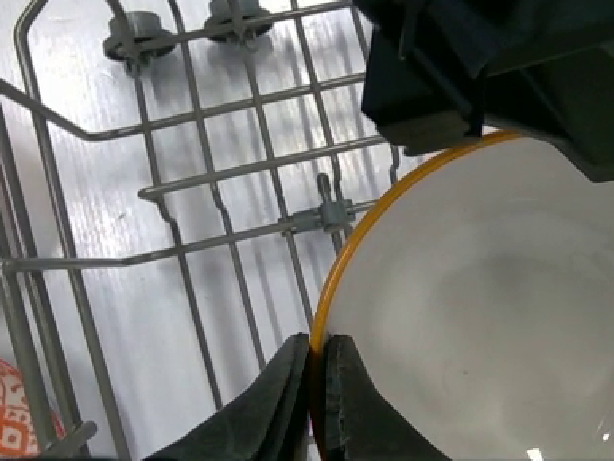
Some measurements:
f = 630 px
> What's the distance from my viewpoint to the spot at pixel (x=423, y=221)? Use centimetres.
15.7
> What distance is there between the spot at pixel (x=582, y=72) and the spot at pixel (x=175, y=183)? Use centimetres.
22.2
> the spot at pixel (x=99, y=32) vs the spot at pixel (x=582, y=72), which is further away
spot at pixel (x=99, y=32)
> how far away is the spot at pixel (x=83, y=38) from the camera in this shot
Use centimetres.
34.6
